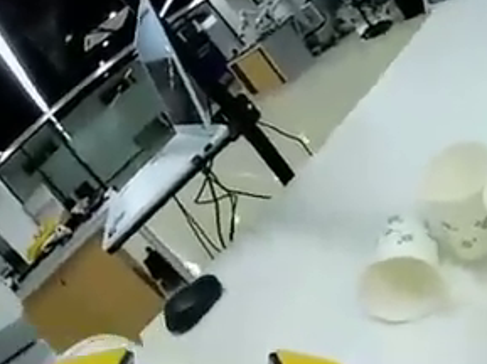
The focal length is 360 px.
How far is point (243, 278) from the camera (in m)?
0.47
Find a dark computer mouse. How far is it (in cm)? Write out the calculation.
Position in the image: (198, 297)
Endpoints: (167, 327), (216, 278)
Size in the image = √((216 - 167)² + (327 - 278)²) = 69 px
Actual size ≈ 9.8 cm
Distance from the camera = focal length × actual size / size in the image = 360 × 9.8 / 69 = 51.1 cm
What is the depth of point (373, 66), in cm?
277.6
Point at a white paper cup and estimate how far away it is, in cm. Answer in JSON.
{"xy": [455, 177], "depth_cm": 21.9}
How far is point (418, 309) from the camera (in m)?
0.24
